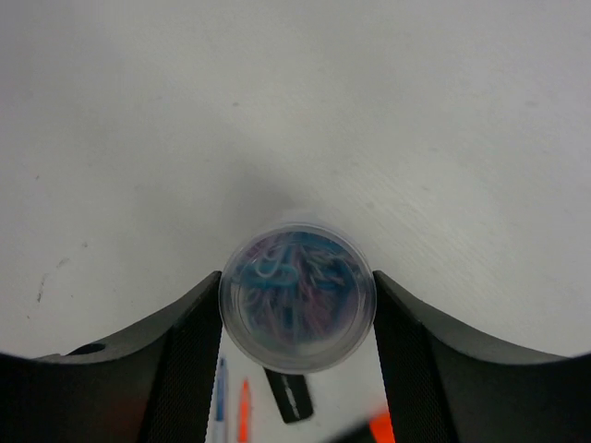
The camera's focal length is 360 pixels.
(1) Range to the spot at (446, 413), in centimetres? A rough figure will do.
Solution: 7 centimetres.
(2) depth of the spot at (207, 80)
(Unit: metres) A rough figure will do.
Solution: 0.25 metres.
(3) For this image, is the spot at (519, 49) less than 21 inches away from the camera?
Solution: Yes.
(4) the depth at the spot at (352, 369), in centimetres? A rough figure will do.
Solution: 26 centimetres.
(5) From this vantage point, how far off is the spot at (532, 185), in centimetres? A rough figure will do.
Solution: 24 centimetres.
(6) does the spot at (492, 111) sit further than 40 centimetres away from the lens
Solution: No.
